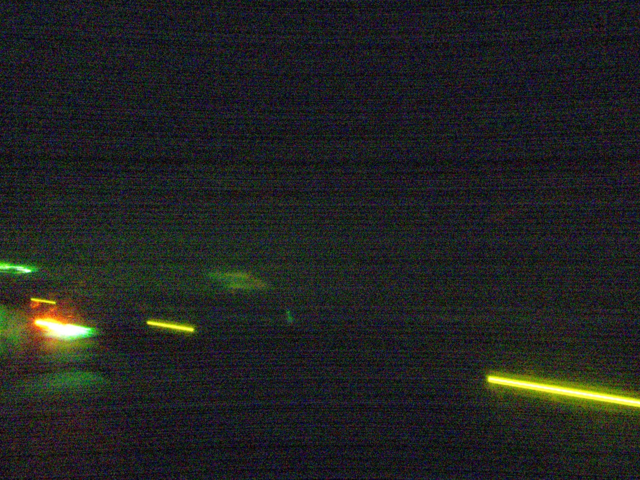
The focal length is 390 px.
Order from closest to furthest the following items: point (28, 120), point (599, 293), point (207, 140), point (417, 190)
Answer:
point (599, 293) < point (417, 190) < point (207, 140) < point (28, 120)

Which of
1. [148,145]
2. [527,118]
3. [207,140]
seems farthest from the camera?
[148,145]

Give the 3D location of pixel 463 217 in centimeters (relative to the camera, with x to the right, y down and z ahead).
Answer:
(74, -11, 200)

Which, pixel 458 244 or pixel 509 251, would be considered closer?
pixel 509 251

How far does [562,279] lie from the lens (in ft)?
5.73

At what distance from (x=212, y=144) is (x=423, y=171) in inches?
67.6

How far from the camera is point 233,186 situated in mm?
2957

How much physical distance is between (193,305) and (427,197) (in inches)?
78.7

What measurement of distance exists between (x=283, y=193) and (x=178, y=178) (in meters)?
1.14

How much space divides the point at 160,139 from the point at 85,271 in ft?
5.60

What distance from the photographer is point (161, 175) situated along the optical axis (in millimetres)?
3412

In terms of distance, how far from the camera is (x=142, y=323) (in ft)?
11.8

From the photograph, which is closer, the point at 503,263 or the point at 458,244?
the point at 503,263

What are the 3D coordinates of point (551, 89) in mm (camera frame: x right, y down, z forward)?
(1067, -664, 1765)

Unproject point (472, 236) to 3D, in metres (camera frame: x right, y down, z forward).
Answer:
(0.78, -0.02, 1.98)

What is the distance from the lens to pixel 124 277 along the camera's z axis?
3758 mm

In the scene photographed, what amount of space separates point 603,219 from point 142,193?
11.3 feet

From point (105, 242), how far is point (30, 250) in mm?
1631

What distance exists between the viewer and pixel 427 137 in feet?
6.90

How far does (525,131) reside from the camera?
185cm

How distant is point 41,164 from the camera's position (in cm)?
479

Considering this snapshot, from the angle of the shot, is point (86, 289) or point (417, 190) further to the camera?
point (86, 289)

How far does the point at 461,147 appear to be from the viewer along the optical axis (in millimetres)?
2017
